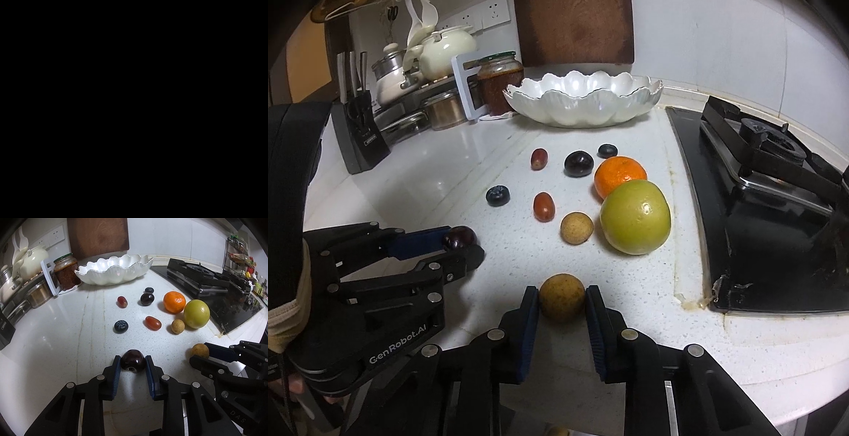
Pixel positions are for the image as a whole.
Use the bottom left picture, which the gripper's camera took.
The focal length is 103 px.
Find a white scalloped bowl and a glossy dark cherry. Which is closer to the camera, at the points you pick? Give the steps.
White scalloped bowl: pixel (115, 269), depth ≈ 21.8 cm
Glossy dark cherry: pixel (133, 363), depth ≈ 10.7 cm
Comparison: 10.7 < 21.8
Closer to the camera: glossy dark cherry
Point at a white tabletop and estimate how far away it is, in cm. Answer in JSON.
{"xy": [50, 345], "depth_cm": 15.6}
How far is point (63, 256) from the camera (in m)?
0.228
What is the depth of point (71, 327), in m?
0.184
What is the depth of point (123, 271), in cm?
23.1
